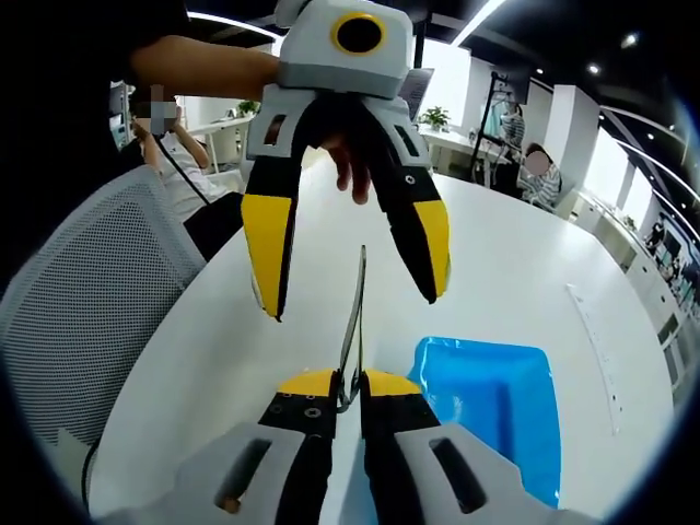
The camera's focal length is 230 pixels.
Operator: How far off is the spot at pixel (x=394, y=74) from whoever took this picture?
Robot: 3.9 in
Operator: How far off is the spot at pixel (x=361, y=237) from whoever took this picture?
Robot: 12.9 in
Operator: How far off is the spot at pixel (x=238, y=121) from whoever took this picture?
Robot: 90.2 in
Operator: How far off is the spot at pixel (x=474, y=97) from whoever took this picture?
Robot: 105.5 in
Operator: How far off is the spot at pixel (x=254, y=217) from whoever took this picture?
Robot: 3.5 in
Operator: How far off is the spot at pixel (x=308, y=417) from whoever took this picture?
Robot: 2.6 in
